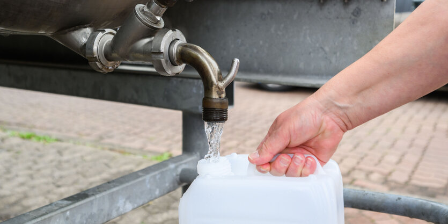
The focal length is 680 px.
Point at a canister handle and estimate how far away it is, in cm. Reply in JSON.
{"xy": [256, 172], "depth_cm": 98.3}
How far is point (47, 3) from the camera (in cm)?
85.5
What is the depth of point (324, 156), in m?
0.997
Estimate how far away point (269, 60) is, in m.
1.125
